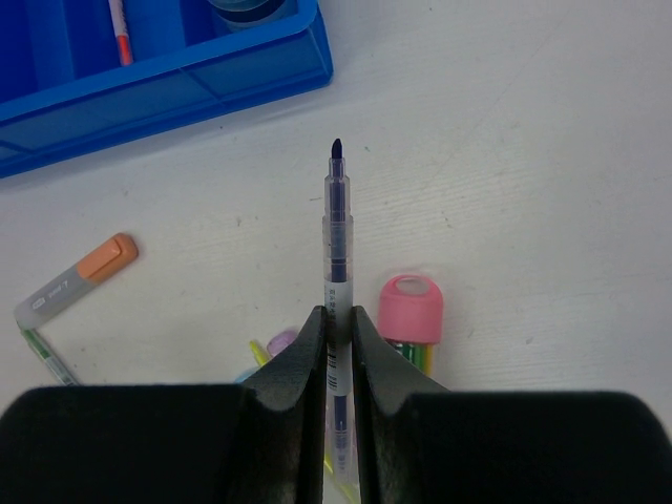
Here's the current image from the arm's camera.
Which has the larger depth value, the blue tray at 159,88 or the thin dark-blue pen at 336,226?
The farther one is the blue tray.
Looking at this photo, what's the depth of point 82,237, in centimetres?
34.1 centimetres, roughly.
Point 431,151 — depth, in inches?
It's about 11.7 inches away.
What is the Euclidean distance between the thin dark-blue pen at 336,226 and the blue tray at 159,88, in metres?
~0.210 metres
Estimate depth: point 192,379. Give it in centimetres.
That's 32.1 centimetres.
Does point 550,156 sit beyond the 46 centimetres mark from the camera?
No.
